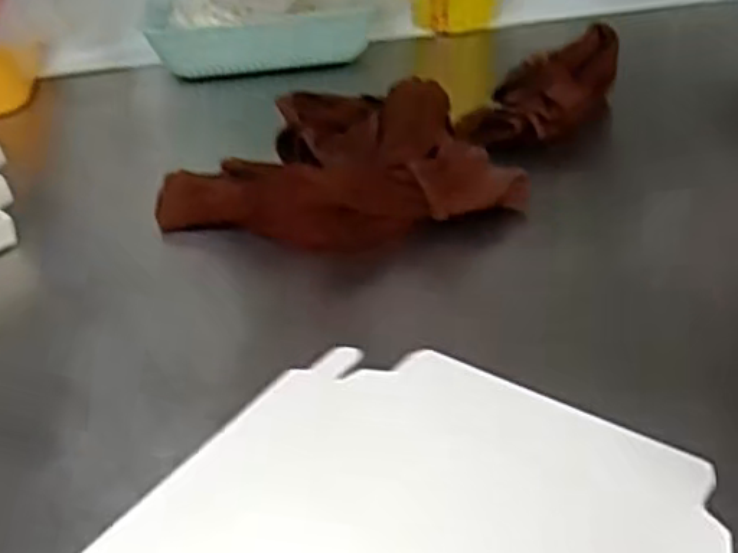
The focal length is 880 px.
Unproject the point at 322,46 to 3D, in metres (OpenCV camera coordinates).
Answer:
(-0.045, -0.219, 0.841)

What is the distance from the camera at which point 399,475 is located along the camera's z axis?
441 mm

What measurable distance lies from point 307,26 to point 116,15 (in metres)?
0.21

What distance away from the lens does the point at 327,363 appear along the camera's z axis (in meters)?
0.49

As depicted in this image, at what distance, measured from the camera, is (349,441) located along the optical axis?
451 millimetres

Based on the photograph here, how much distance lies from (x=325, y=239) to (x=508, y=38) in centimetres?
43.9

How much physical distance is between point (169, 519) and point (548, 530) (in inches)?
6.96

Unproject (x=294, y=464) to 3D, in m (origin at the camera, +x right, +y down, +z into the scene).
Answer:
(-0.037, 0.094, 0.439)

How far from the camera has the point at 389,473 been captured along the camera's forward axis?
44.2 centimetres

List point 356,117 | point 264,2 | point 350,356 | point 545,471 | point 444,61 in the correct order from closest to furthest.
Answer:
1. point 545,471
2. point 350,356
3. point 356,117
4. point 264,2
5. point 444,61

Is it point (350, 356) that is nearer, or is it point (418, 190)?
point (350, 356)

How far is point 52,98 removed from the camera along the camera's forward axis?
0.90m

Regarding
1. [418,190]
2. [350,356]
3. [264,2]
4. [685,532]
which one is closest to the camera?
[685,532]

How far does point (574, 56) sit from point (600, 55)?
0.077 ft

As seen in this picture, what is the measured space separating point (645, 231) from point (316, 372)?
0.75m

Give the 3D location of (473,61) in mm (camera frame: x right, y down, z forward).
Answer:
(109, -225, 929)

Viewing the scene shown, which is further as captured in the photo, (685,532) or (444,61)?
(444,61)

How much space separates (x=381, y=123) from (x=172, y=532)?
0.37 metres

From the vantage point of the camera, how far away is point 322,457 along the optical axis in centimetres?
44.4

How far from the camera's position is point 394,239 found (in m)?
0.59

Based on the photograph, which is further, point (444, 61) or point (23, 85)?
point (444, 61)

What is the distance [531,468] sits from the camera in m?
0.43

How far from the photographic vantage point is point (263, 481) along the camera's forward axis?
0.43 metres
